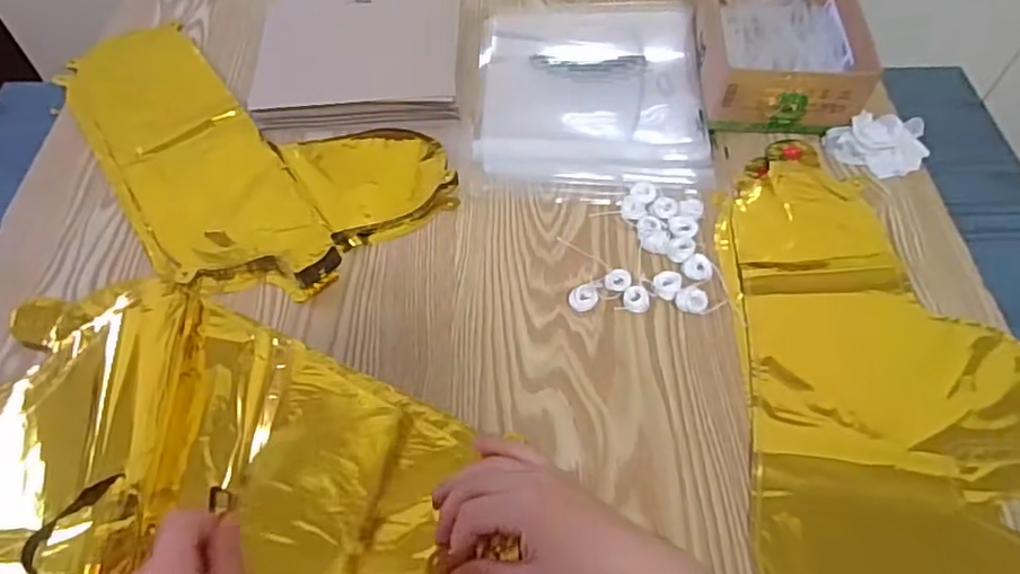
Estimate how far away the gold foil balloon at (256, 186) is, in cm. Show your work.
Edge pixels: (69, 69), (425, 223)
True size ≈ 36.2 cm
Size in pixels = sqrt((425 - 69)^2 + (223 - 69)^2) = 388 px
Focal length ≈ 680 px
Distance from the camera = focal length * true size / size in pixels = 680 * 36.2 / 388 = 63.4 cm
